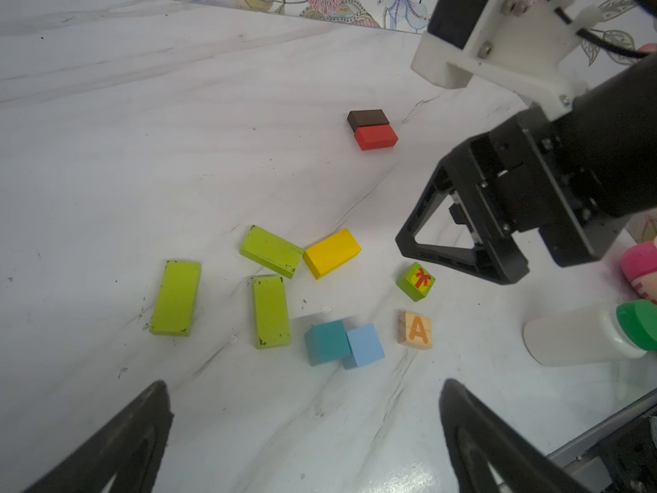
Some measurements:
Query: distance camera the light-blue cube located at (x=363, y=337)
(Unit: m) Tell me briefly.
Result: 0.253 m from the camera.
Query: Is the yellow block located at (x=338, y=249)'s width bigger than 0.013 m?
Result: yes
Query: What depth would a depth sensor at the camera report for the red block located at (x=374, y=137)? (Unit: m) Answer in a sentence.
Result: It's about 0.408 m away.
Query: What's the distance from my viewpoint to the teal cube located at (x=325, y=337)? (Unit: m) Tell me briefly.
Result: Roughly 0.244 m from the viewpoint.
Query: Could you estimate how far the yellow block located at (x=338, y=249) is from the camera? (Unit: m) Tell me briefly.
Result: Approximately 0.307 m.
